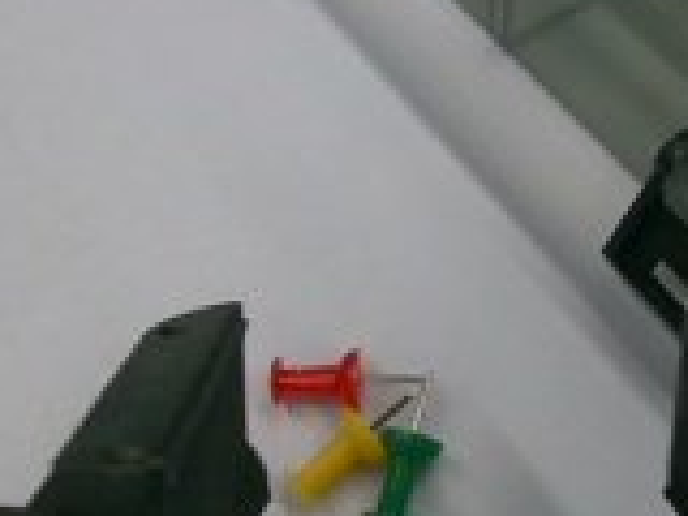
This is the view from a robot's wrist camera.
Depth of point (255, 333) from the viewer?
145 mm
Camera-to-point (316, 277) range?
149 mm
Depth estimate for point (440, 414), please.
135 mm
